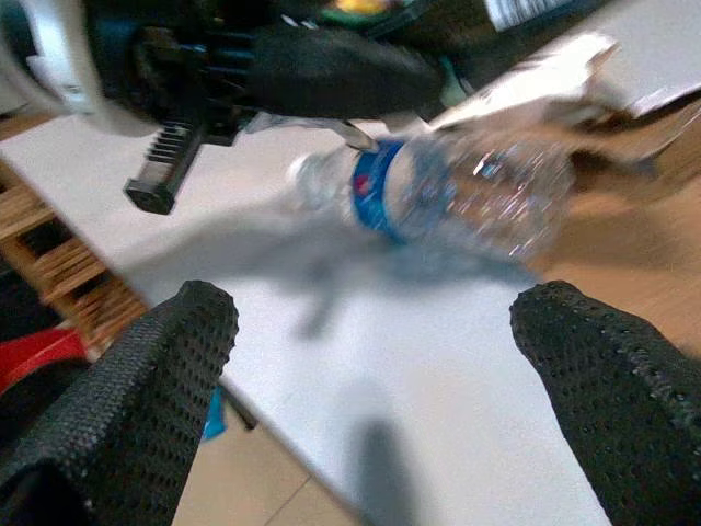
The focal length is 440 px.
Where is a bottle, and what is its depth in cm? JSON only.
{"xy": [458, 191], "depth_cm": 17.9}
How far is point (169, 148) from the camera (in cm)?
14.4
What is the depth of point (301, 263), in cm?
22.8
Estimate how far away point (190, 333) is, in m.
0.08
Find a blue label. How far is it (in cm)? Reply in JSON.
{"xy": [374, 164], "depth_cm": 20.2}
